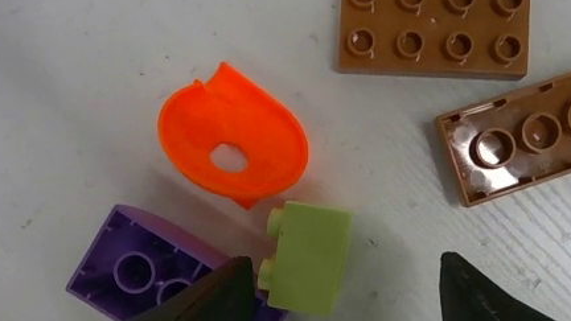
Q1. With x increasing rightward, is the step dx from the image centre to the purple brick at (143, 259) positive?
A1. No

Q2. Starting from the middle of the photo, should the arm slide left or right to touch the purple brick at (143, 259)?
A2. Left

